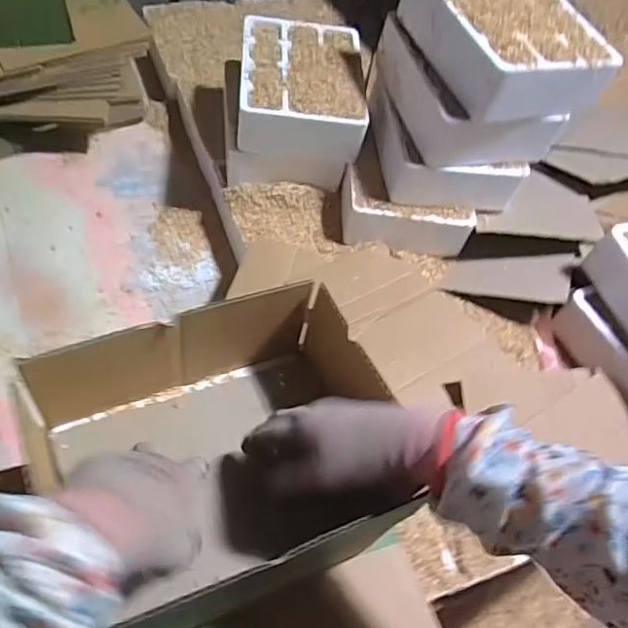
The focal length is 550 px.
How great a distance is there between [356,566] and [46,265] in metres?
0.66

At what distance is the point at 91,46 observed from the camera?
93.0 cm

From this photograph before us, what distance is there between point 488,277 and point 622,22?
1086 millimetres

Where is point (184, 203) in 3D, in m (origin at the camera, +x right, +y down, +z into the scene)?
(-0.230, -0.193, 0.985)

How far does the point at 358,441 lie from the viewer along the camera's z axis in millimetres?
349

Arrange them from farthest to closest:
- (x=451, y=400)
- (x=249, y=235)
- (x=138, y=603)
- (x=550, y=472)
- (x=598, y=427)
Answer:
1. (x=249, y=235)
2. (x=598, y=427)
3. (x=451, y=400)
4. (x=138, y=603)
5. (x=550, y=472)

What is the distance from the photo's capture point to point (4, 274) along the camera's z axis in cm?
83.2

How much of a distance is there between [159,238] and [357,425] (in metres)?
0.67

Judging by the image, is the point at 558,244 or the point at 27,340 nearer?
the point at 27,340

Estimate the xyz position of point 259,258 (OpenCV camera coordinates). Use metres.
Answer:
(-0.082, -0.079, 0.822)

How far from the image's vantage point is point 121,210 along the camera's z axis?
943mm

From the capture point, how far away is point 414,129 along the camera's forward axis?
2.662ft

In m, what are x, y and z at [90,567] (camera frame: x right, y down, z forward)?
(-0.108, 0.122, 0.249)

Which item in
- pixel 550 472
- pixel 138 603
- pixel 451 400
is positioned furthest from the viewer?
pixel 451 400

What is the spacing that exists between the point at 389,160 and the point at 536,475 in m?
0.63

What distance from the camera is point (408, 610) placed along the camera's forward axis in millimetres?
504

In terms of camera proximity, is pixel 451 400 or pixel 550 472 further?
pixel 451 400

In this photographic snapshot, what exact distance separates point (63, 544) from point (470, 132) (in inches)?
27.23

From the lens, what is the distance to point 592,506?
298 mm

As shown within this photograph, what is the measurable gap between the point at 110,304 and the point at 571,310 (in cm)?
66.9

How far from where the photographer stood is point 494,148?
0.79m

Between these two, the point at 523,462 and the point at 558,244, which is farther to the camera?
the point at 558,244

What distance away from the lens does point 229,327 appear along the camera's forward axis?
0.50 metres
